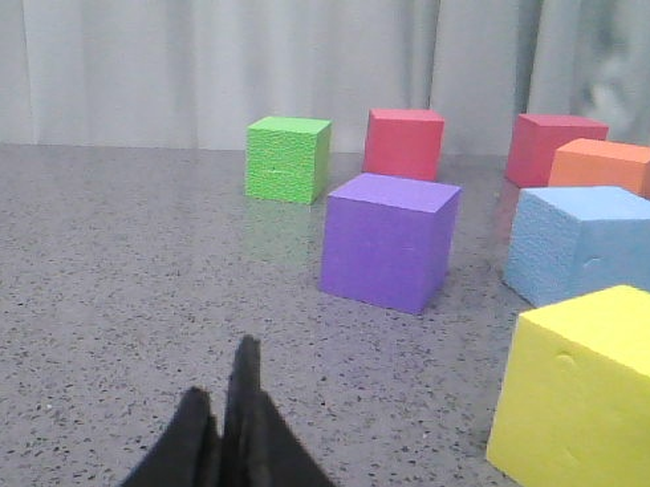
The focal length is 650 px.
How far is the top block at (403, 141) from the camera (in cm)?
58.2
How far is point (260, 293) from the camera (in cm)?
38.3
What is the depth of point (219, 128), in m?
0.743
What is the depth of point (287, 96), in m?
0.728
